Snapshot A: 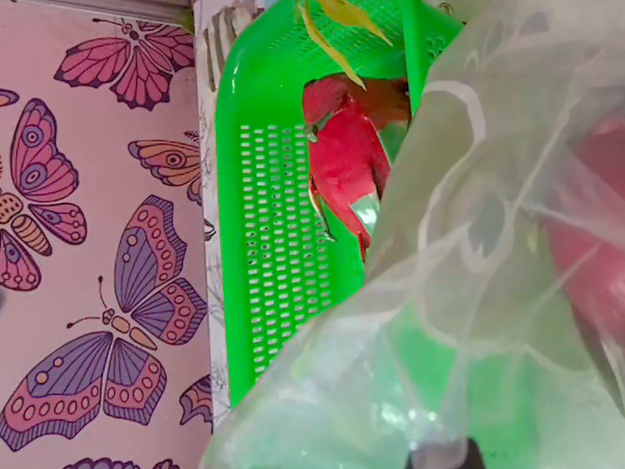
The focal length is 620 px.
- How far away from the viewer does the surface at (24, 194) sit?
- 84.2 cm
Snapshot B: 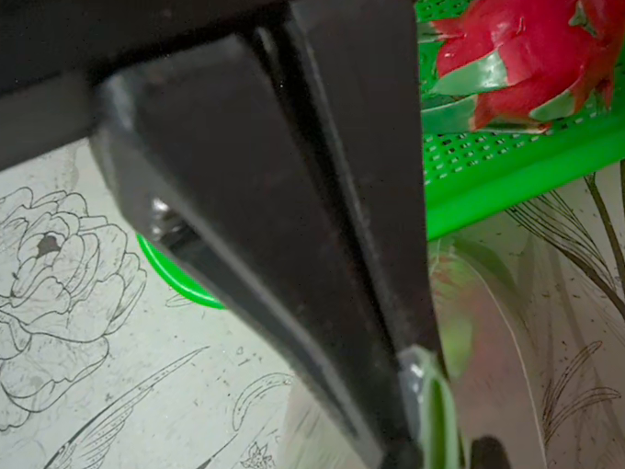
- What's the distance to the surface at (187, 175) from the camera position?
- 9.1 cm
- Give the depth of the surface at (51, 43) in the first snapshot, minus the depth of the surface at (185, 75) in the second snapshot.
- 78.0 cm
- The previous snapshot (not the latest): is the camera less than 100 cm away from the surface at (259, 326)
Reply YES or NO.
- YES
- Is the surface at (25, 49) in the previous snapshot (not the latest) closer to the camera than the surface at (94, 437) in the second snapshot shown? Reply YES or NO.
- NO
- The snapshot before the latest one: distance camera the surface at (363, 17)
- 32.2 cm
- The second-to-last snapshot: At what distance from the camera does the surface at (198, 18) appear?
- 85.0 cm
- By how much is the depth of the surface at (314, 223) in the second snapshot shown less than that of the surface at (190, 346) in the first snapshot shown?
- 83.2 cm
